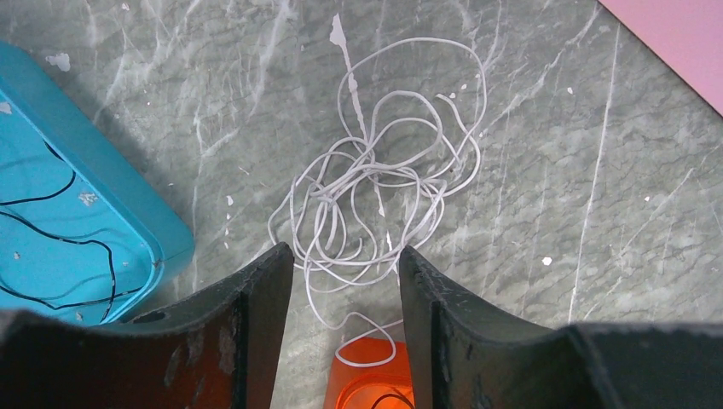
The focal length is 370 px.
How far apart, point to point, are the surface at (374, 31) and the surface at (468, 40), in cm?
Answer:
Approximately 6.9 centimetres.
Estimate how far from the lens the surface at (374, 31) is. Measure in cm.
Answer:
Roughly 25.6 centimetres from the viewpoint.
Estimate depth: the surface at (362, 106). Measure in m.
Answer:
The depth is 0.258 metres.
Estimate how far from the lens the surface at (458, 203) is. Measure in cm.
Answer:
Its depth is about 27.1 centimetres.
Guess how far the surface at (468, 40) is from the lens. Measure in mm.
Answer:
The depth is 265 millimetres.
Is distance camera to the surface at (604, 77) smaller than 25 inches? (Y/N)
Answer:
Y
